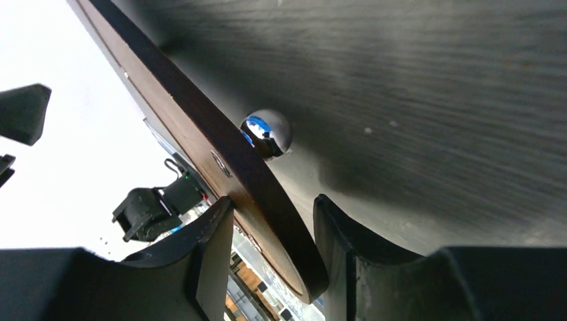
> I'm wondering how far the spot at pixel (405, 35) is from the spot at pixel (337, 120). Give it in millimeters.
roughly 42 mm
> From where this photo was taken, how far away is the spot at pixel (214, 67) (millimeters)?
roughly 157 mm
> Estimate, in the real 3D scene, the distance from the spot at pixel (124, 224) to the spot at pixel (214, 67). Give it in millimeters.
roughly 437 mm
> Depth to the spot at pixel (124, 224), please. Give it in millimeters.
roughly 494 mm
